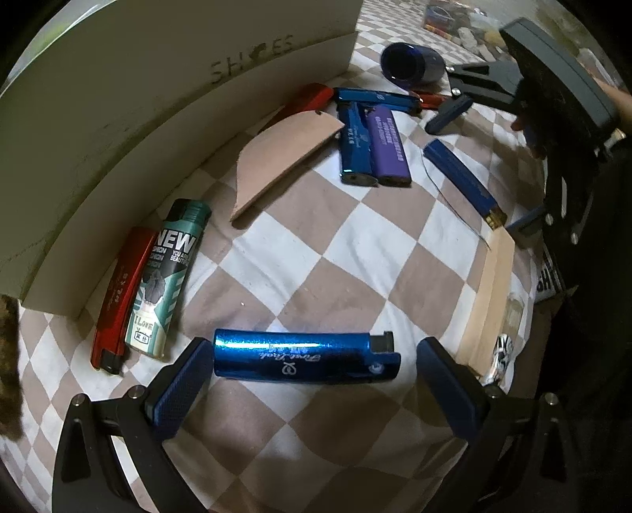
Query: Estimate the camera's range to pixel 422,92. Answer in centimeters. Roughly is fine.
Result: 17 cm
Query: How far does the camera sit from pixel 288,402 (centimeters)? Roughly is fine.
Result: 9 cm
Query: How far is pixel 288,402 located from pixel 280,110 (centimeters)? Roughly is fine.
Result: 18 cm
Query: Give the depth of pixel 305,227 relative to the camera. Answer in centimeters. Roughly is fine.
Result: 12 cm
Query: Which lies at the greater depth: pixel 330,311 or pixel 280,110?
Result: Pixel 280,110
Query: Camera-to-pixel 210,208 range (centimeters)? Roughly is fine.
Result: 12 cm
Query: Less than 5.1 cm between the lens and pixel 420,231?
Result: No
